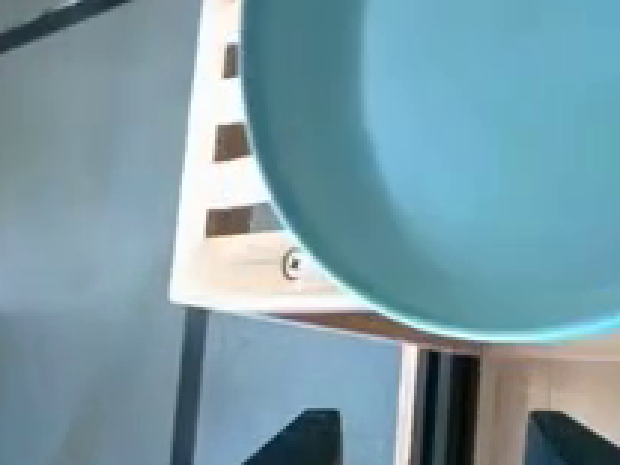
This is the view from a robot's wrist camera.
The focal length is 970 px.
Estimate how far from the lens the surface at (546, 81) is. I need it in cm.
about 20.9 cm
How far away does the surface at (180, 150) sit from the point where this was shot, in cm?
about 210.9 cm
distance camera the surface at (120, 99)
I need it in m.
about 2.329 m
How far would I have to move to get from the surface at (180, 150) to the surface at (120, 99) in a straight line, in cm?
about 30.9 cm
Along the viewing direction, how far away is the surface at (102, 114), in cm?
about 237.1 cm
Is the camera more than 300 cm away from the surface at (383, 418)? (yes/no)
no
